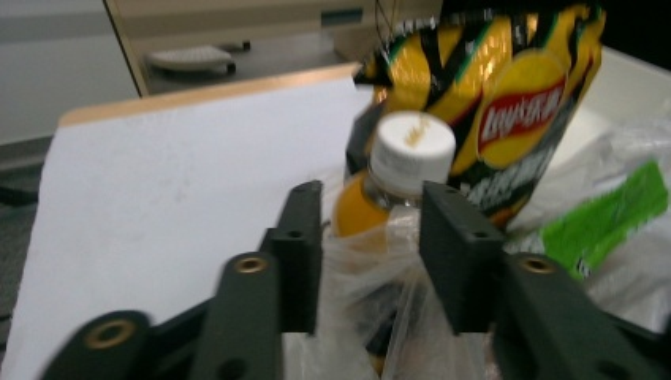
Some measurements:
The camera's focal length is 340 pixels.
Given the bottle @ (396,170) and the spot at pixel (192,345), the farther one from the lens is the bottle @ (396,170).
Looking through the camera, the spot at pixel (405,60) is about 14.4 centimeters away.
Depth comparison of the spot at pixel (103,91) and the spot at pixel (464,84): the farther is the spot at pixel (103,91).
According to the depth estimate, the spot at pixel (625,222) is 17.8 centimeters from the camera.
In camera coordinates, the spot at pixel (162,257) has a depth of 28.4 centimeters.
